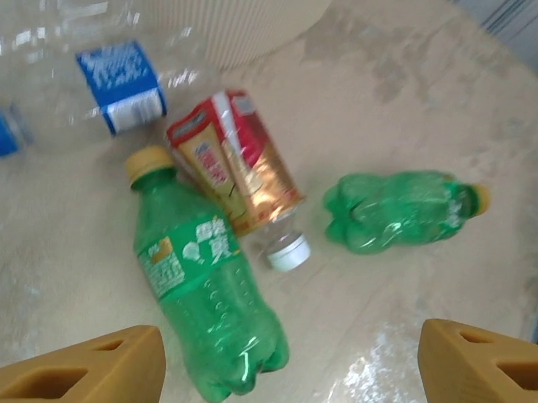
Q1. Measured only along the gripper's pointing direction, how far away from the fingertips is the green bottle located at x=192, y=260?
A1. 112mm.

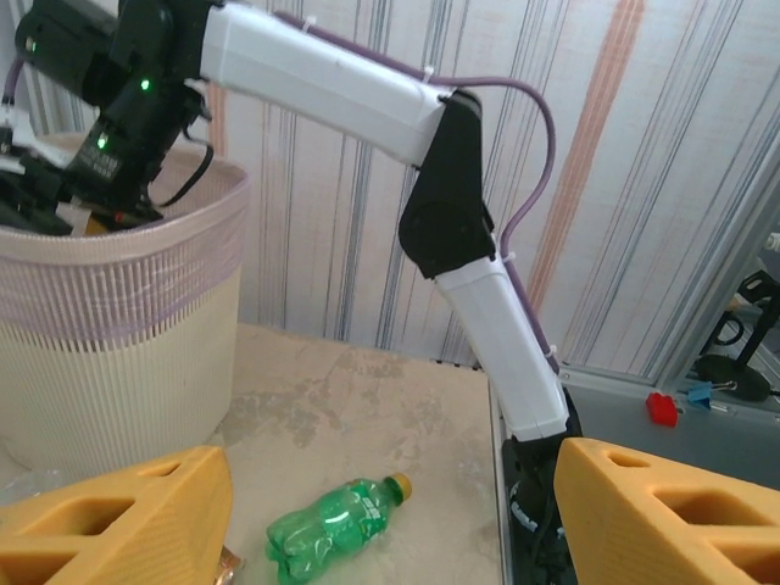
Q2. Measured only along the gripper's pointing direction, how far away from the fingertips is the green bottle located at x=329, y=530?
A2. 218mm.

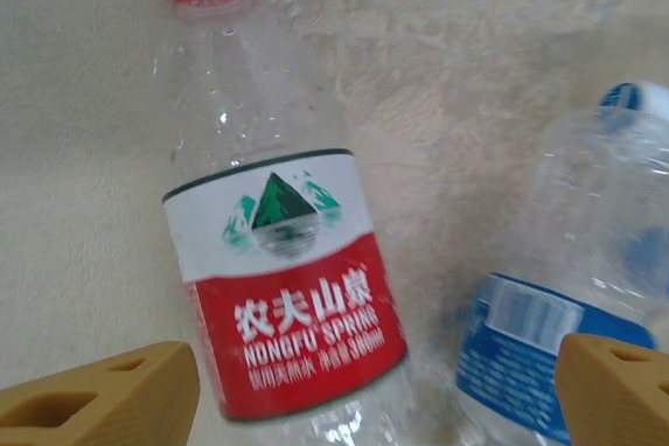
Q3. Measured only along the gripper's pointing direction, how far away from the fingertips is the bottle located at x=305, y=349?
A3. 19mm.

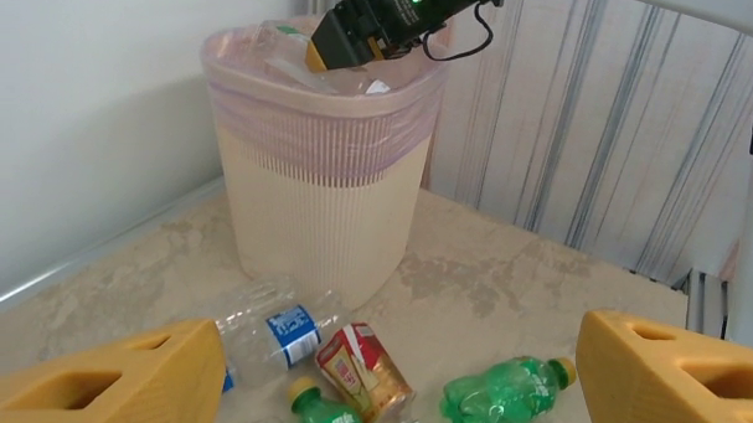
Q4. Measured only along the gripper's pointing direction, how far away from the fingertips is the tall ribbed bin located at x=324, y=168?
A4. 348mm.

